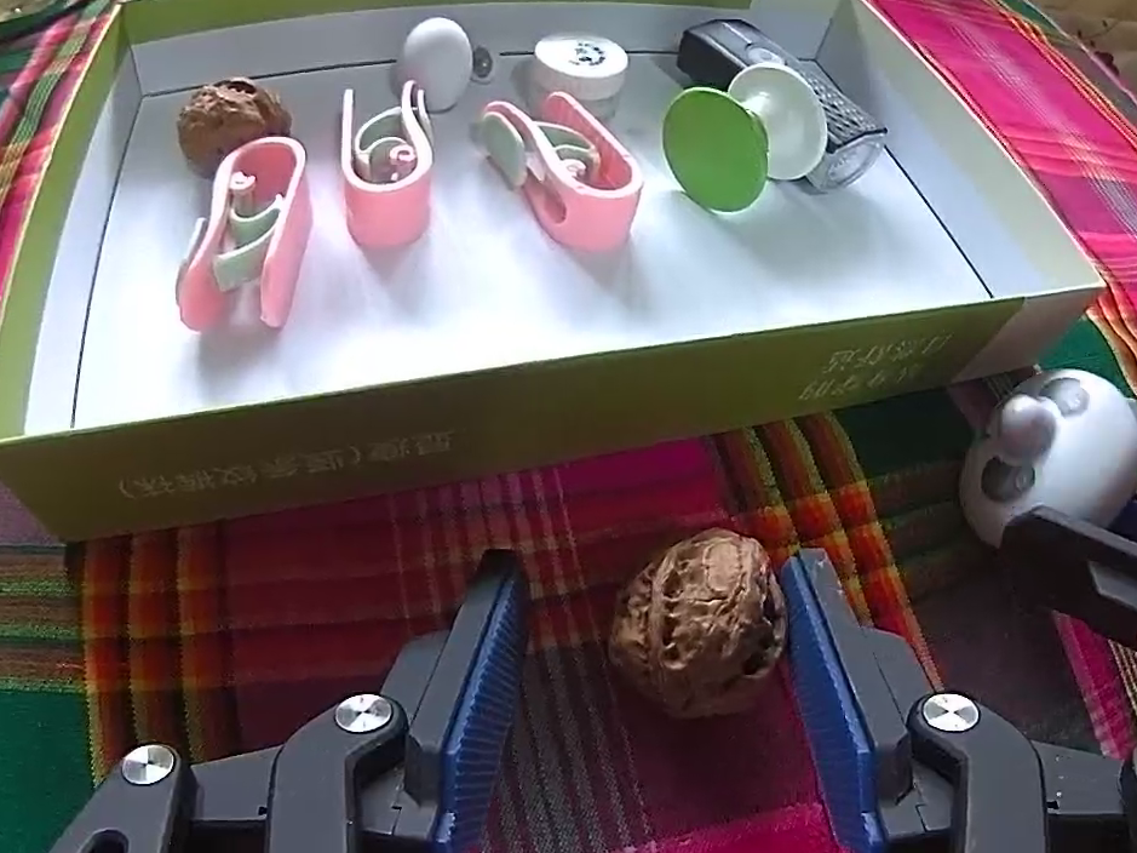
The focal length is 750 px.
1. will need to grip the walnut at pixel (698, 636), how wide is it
3 cm.
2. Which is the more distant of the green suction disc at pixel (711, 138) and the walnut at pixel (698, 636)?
The green suction disc.
